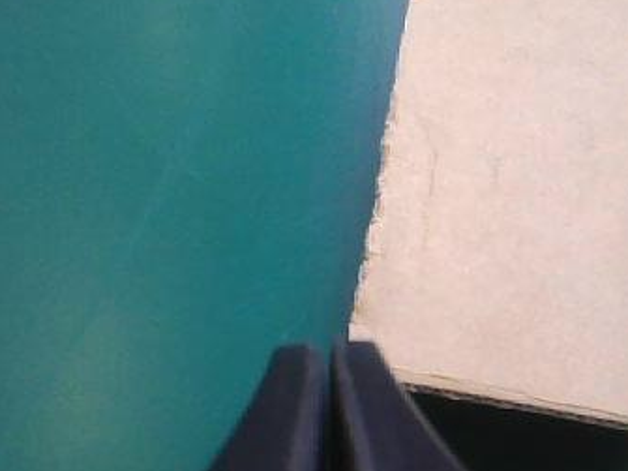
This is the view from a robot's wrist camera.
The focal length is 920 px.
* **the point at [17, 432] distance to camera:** 306 mm
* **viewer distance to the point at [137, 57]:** 428 mm
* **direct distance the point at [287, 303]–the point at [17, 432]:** 97 mm
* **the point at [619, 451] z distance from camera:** 284 mm
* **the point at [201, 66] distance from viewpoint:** 420 mm
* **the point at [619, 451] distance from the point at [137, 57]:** 270 mm
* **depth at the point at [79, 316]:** 333 mm
